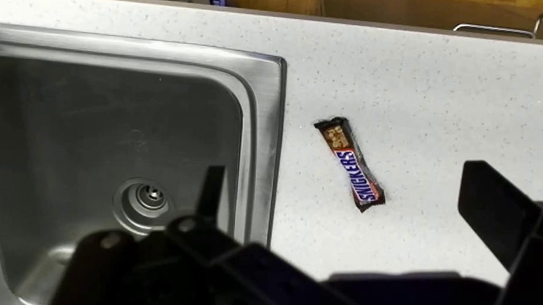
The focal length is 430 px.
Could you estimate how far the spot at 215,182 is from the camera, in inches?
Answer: Approximately 5.6in
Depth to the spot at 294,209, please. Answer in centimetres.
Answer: Approximately 57.6cm
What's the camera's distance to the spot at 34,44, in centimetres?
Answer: Approximately 50.1cm
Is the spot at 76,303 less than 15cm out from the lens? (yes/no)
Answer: Yes
